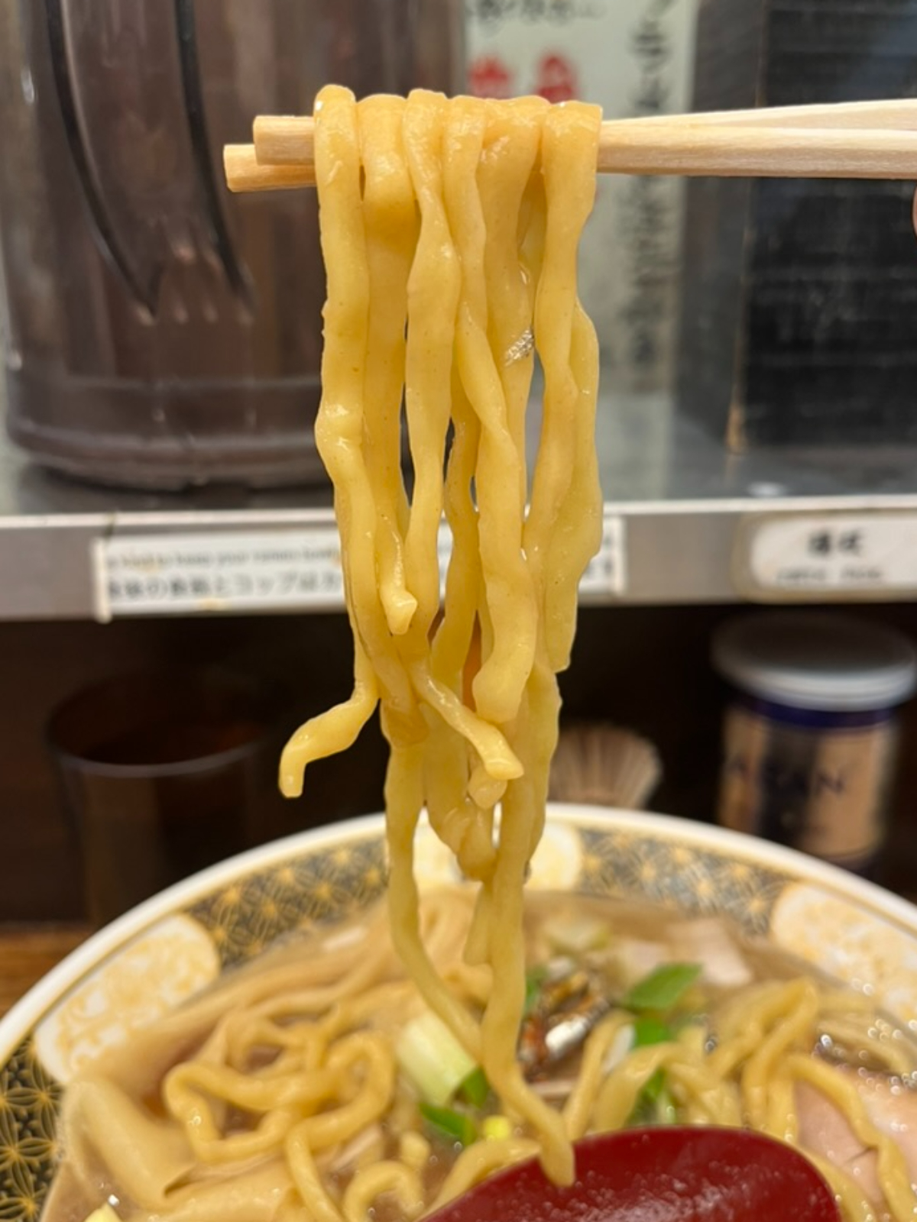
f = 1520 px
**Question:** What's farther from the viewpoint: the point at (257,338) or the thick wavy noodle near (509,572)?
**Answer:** the point at (257,338)

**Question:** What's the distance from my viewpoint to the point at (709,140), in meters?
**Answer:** 0.257 m

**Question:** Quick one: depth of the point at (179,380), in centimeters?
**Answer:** 32.8 cm

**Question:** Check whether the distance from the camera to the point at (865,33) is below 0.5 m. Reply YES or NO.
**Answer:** YES

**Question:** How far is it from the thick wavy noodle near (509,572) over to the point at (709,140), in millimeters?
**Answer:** 81 mm

